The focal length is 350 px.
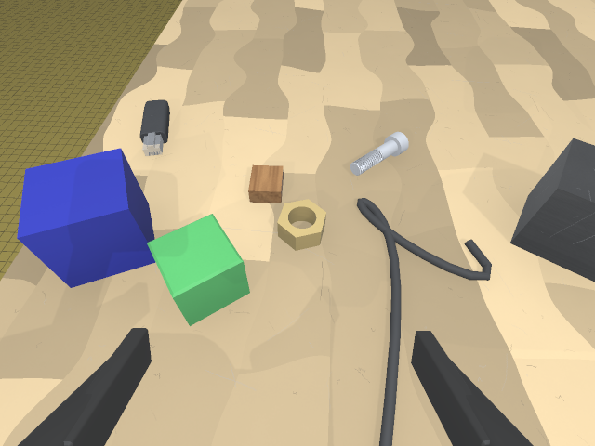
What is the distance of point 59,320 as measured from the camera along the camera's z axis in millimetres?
175

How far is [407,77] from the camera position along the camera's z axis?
1.058 feet

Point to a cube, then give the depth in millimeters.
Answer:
(200, 268), 156 millimeters

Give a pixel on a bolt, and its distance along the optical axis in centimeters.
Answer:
(378, 155), 23.8 centimeters

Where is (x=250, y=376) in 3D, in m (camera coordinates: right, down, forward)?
(-0.022, 0.071, 0.159)

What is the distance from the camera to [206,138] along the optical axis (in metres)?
0.26

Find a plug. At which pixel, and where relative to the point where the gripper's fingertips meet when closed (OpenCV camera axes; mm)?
[154,126], offset (-100, -111, 140)

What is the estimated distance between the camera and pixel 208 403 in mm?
152

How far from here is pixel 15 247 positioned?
1069mm

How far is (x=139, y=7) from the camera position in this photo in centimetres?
218.9

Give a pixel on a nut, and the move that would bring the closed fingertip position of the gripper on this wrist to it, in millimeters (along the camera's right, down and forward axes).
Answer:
[301, 215], offset (7, -45, 97)

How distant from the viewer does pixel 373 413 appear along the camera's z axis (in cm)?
15.1

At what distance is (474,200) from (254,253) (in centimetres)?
14.8

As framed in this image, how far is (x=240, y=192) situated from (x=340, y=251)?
0.08 meters

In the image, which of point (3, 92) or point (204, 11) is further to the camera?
point (3, 92)

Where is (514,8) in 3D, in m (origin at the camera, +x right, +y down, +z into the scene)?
(0.265, -0.262, 0.424)

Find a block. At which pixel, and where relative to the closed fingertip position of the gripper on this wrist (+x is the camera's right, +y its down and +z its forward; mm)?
[266, 184], offset (-15, -65, 106)

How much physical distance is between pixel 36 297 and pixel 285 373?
137mm

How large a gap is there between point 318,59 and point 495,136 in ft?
0.59

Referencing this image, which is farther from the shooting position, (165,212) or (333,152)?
(333,152)

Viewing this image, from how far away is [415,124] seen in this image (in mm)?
278

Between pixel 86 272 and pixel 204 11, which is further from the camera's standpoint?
pixel 204 11
